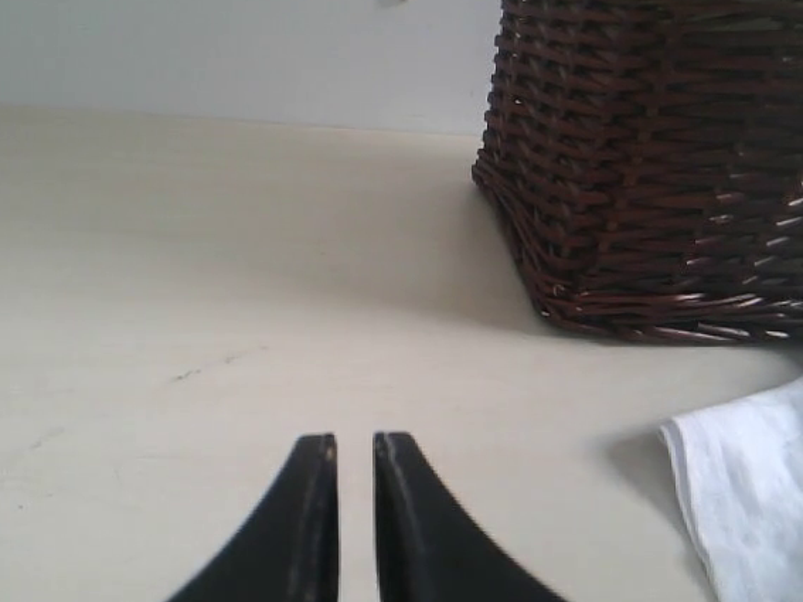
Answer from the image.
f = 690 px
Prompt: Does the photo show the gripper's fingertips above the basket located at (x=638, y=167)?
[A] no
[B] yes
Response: [A] no

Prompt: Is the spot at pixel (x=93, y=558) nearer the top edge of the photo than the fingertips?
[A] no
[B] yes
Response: [A] no

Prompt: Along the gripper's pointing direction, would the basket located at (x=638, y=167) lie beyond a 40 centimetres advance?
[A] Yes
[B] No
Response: [B] No

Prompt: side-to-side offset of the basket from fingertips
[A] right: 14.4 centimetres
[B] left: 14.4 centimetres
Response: [A] right: 14.4 centimetres

